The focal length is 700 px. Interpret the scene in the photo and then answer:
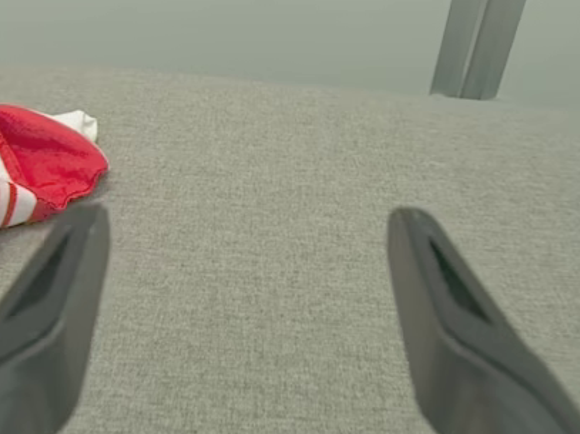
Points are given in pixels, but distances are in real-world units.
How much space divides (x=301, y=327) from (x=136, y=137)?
0.538 feet

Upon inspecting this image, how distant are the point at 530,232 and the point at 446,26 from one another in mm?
474

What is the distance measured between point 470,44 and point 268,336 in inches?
23.34

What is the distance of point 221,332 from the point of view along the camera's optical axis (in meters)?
0.26

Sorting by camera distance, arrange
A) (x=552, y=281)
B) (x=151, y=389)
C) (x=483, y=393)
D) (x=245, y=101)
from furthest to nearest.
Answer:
(x=245, y=101), (x=552, y=281), (x=151, y=389), (x=483, y=393)

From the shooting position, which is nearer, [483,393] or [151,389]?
[483,393]

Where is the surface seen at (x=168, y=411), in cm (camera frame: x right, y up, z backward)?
(-4.0, -6.5, -23.0)

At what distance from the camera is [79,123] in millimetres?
349

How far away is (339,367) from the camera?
253 millimetres

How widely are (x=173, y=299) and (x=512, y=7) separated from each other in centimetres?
60.4

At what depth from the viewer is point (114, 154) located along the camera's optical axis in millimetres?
355

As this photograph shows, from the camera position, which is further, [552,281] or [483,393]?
[552,281]

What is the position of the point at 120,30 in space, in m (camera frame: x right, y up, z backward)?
(-0.184, 0.204, -0.737)

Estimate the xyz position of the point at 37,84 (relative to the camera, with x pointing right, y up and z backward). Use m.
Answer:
(-0.162, 0.086, -0.433)

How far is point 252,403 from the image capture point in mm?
236

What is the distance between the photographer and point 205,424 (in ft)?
0.75

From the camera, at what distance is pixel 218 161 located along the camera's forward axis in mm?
359

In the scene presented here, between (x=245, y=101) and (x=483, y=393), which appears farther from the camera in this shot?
(x=245, y=101)

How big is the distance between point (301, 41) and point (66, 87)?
0.37 metres

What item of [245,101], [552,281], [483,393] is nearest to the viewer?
[483,393]

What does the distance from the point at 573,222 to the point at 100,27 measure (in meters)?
0.56

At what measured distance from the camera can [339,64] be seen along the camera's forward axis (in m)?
0.77

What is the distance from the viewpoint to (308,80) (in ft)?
2.55
